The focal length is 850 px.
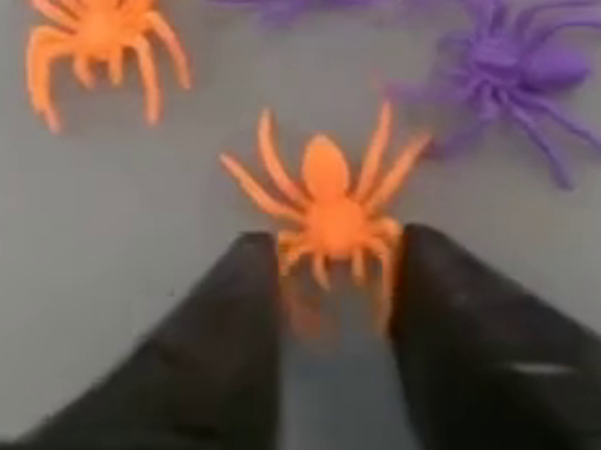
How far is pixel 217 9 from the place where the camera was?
0.404ft

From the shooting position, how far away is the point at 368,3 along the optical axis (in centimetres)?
12.1

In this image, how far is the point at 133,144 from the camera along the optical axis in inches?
4.74

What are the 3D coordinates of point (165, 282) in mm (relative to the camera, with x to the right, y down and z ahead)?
(-19, 8, 116)

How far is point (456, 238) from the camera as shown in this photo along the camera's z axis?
0.369 feet

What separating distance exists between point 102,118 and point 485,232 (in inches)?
2.22

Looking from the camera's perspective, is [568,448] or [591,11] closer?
[568,448]

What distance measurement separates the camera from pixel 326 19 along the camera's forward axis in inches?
4.76

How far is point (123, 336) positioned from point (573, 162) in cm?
6.4

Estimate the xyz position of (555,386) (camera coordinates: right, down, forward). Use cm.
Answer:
(2.0, 1.2, 6.8)

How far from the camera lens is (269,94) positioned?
0.392ft

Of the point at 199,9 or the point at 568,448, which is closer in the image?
the point at 568,448

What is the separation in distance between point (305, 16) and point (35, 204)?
48mm

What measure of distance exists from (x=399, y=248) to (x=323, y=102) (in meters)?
0.025

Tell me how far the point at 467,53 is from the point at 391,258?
31mm

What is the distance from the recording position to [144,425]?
0.202ft

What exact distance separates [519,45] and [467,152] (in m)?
0.017

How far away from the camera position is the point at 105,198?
0.119 metres

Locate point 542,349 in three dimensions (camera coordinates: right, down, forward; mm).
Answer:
(20, 10, 75)

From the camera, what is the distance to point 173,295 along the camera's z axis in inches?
4.53
